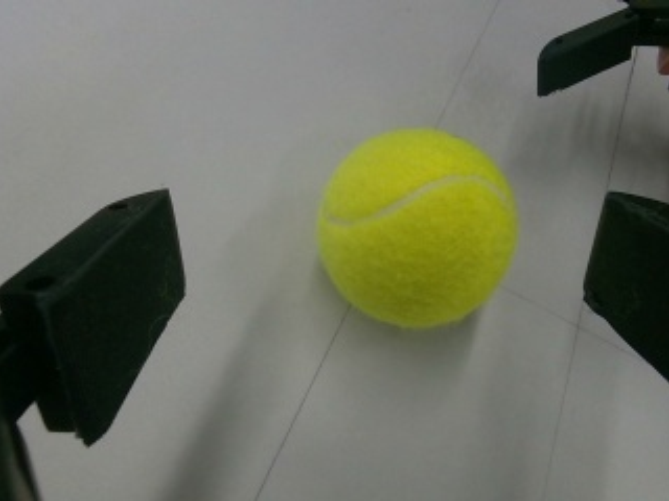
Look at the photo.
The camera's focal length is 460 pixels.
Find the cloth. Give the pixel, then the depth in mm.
not in view
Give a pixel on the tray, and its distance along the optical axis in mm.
not in the image
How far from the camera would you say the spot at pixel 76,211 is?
169 millimeters
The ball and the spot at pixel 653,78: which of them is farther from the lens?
the spot at pixel 653,78
